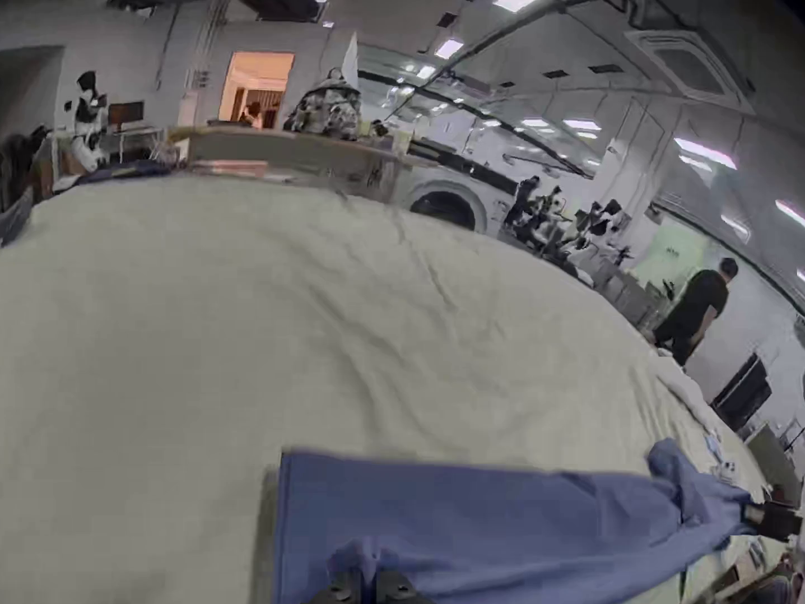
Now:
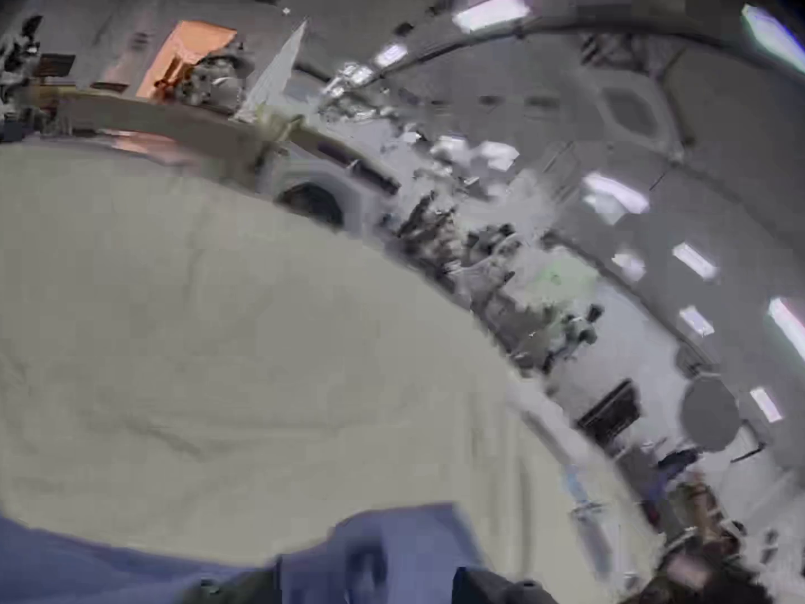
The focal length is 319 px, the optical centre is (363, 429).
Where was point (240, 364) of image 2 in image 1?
[508, 344]
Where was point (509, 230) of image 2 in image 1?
[615, 206]
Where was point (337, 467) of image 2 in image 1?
[575, 405]
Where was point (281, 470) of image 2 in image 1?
[552, 403]
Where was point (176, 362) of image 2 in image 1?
[480, 341]
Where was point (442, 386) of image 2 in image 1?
[608, 361]
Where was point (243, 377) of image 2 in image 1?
[514, 351]
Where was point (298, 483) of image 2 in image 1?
[562, 411]
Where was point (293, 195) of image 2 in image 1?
[420, 203]
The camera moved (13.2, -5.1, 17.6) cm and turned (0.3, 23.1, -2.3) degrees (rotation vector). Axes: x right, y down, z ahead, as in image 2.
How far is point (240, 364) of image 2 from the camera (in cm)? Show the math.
In image 1: (508, 344)
Lens distortion: too large to triangulate
Estimated depth ~ 25.1 cm
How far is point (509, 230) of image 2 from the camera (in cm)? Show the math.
In image 1: (615, 206)
Lens distortion: too large to triangulate
Estimated depth ~ 331.9 cm
